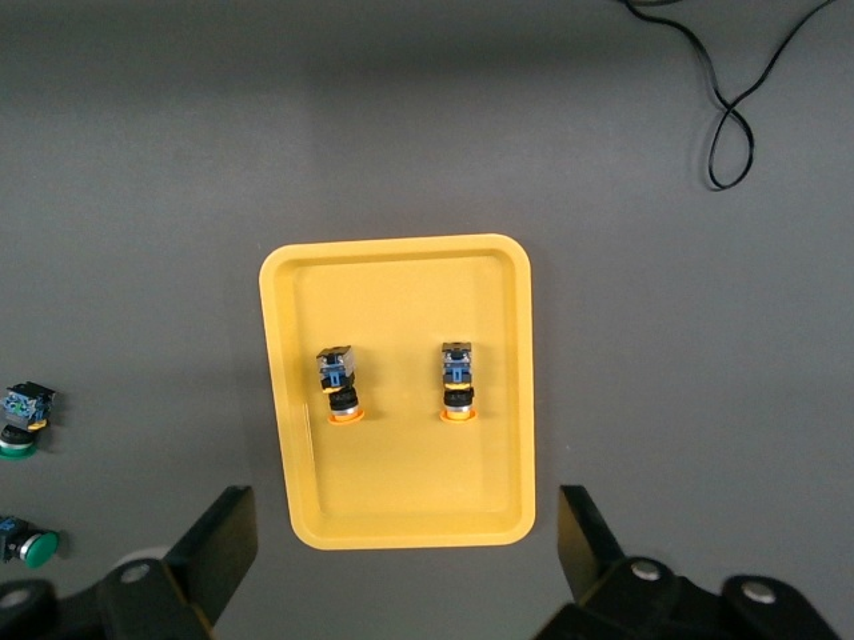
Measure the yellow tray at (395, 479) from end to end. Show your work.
True size ≈ 26.2 cm
Edges: (275, 400), (531, 387)
Size in pixels = √((531 - 275)² + (400 - 387)²) = 256 px
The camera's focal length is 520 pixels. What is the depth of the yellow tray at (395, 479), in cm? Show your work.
Distance from the camera = focal length · true size / size in pixels = 520 · 26.2 / 256 = 53.2 cm
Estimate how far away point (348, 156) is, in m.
0.511
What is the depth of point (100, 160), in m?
0.522
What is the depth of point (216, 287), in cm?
54.4
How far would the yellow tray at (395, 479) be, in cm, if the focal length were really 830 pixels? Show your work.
Distance from the camera = focal length · true size / size in pixels = 830 · 26.2 / 256 = 84.9 cm
